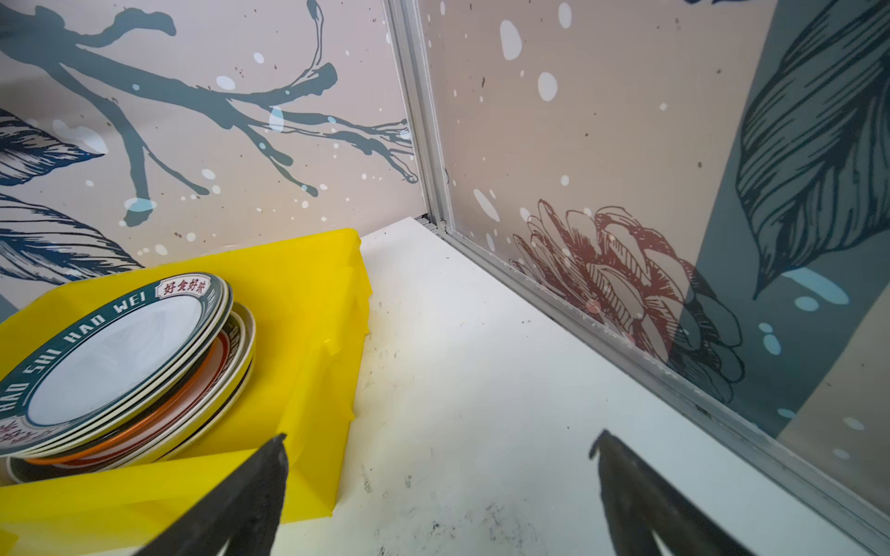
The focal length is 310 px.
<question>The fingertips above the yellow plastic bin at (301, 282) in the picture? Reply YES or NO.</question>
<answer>NO.</answer>
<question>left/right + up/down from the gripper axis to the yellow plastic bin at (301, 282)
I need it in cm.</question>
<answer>Left 16.5 cm and down 8.9 cm.</answer>
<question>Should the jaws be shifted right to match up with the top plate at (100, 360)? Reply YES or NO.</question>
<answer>NO.</answer>
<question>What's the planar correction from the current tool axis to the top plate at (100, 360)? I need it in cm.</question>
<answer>Left 32.4 cm and down 11.5 cm.</answer>
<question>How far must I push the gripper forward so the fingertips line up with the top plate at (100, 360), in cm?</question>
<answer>Approximately 17.2 cm.</answer>
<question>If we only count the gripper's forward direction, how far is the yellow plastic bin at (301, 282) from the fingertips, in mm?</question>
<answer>Approximately 268 mm.</answer>
